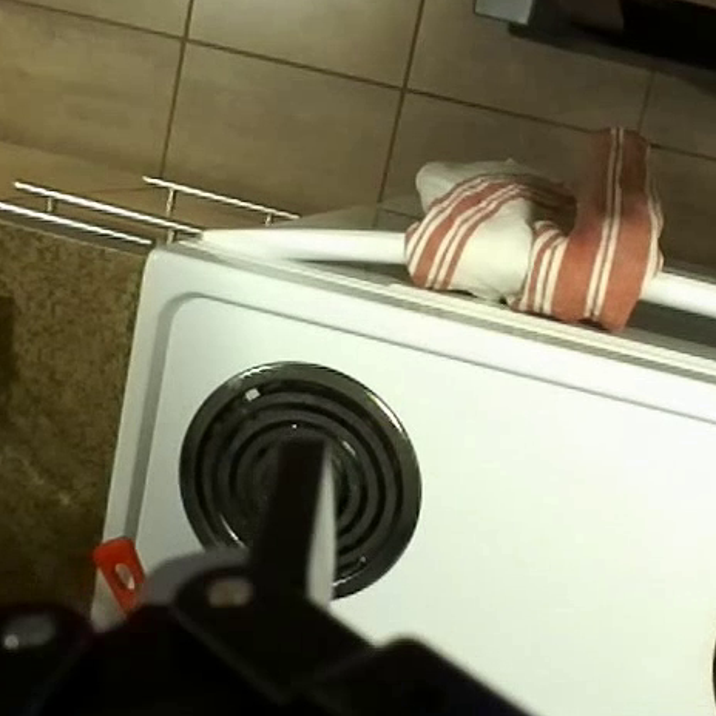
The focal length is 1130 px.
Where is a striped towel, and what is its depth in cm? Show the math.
Pixel: (531, 244)
Endpoints: (409, 268), (662, 220)
Span in pixels = sqrt((662 - 409)^2 + (268 - 220)^2) = 258 px
True span ≈ 20.2 cm
Distance from the camera = focal length * true span / span in pixels = 1130 * 20.2 / 258 = 88.5 cm
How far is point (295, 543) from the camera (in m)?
0.13
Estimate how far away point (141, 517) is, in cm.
88.0
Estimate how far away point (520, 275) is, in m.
0.85
